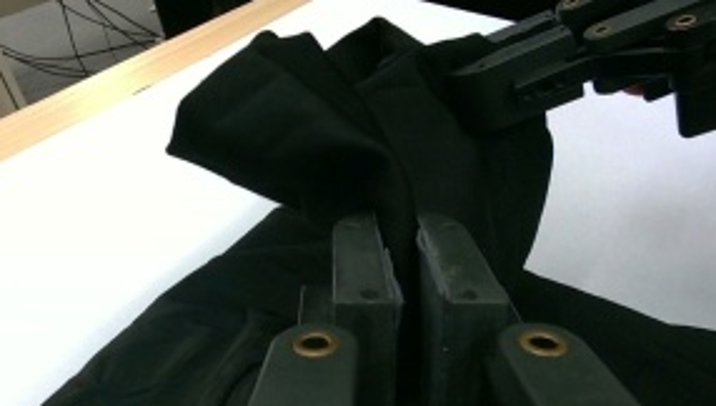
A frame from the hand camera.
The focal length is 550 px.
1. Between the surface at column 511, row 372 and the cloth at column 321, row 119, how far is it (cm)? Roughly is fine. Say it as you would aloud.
seven centimetres
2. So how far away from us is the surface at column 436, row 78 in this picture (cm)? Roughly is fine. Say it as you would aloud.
eighteen centimetres
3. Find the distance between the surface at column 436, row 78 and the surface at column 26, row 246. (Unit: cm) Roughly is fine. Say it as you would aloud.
twenty-five centimetres
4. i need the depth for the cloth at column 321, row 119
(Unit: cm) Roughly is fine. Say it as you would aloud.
twelve centimetres
